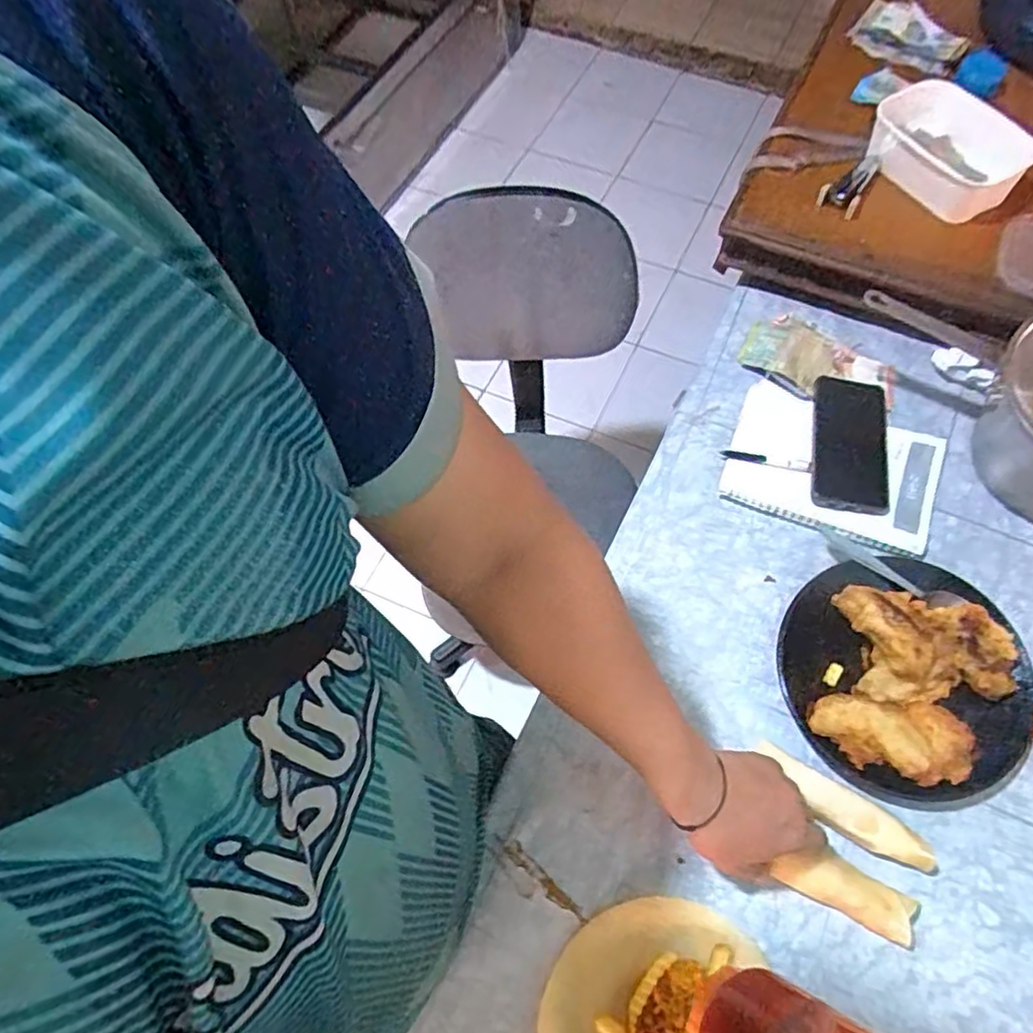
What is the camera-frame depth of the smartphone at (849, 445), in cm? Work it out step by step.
Edge pixels: (849, 380), (849, 513)
Physical span across the line of sight ≈ 14.0 cm
Span in pixels = 513 − 380 = 133 px
Focal length ≈ 650 px
Distance from the camera = focal length × physical span ÷ span in pixels = 650 × 14.0 ÷ 133 = 68.4 cm
